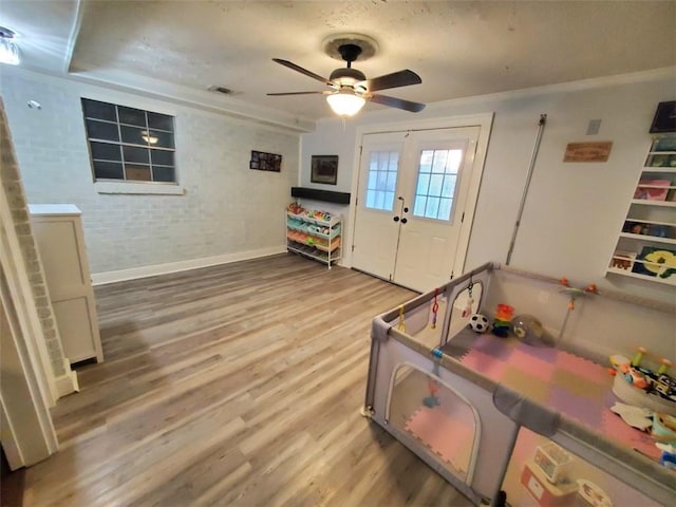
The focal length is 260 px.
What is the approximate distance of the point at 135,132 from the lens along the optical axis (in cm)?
340

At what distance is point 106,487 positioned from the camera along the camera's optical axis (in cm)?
128

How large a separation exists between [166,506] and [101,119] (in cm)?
395

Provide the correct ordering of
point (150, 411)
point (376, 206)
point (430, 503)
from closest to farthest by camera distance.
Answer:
point (430, 503) → point (150, 411) → point (376, 206)

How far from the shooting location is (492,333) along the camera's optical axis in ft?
9.28

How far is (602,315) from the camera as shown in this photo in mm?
2455

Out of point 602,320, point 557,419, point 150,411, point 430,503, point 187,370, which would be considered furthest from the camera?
point 602,320

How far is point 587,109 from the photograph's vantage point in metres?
2.32

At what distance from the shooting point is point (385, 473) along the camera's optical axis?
1.43m

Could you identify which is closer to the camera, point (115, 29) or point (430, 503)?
point (430, 503)

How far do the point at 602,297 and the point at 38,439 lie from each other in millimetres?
4161

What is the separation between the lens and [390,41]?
186 centimetres

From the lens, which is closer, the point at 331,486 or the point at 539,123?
the point at 331,486

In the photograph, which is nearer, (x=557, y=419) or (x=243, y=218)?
(x=557, y=419)

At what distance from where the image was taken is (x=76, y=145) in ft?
9.68

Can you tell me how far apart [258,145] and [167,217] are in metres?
1.84

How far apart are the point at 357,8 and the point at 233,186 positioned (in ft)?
11.1

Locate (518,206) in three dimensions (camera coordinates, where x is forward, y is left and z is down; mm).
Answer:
(2789, -1913, -499)

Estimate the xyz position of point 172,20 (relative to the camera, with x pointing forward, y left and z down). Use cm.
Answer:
(177, 112, -157)

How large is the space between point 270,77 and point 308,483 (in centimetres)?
332

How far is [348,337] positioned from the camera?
261 centimetres

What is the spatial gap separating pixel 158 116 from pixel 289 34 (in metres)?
2.69

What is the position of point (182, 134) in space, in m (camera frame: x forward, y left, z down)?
(3.67, 2.18, -1.66)
